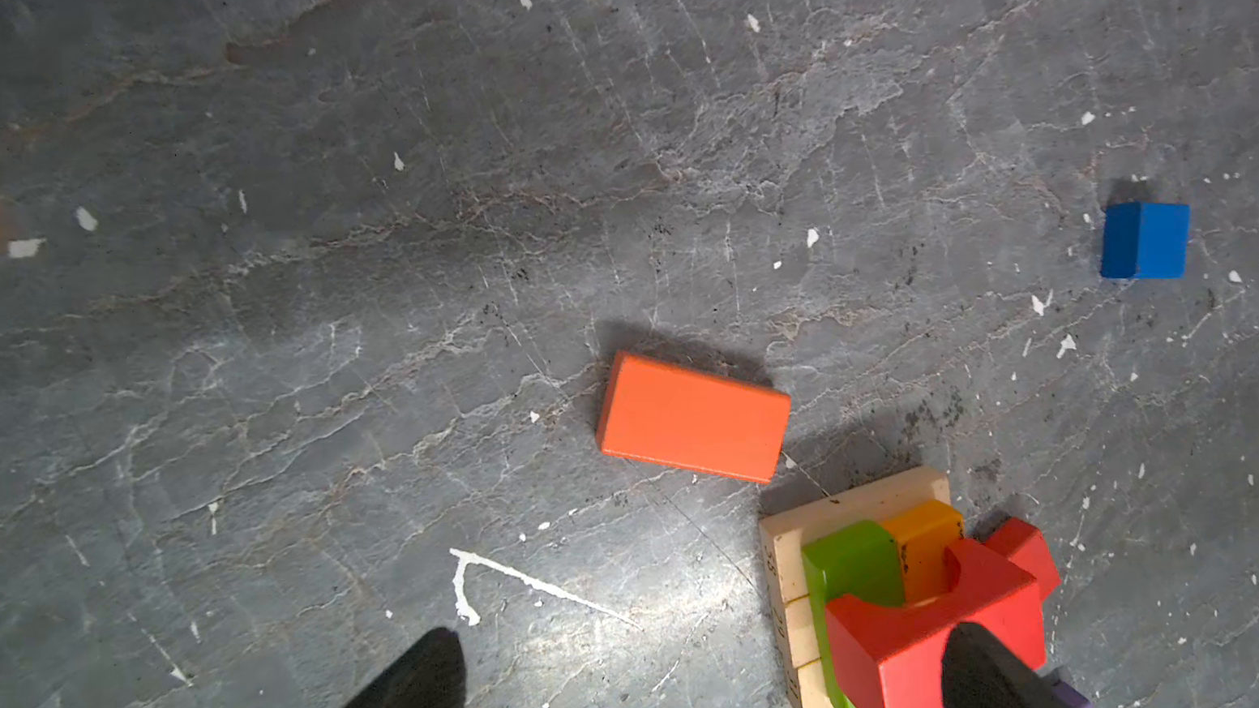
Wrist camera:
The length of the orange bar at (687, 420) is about six centimetres.
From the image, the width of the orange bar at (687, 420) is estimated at three centimetres.
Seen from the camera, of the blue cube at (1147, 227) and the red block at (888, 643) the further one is the blue cube.
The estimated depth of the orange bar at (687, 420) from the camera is seventeen centimetres.
